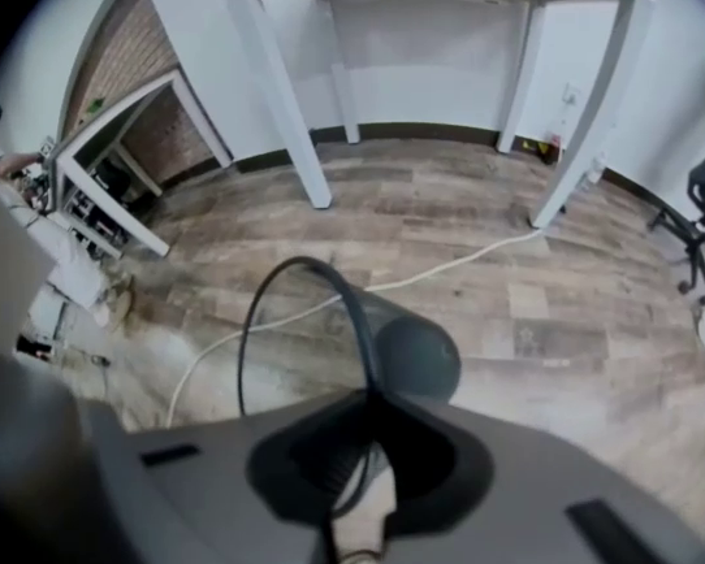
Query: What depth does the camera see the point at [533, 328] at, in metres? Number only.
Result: 0.344
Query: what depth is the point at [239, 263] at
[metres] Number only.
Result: 0.643
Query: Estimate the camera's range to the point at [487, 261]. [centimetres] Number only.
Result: 45.2
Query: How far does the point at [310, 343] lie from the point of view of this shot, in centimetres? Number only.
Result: 45.4
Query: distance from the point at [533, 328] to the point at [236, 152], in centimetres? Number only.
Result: 145.4
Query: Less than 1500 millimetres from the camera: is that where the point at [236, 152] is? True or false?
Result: true
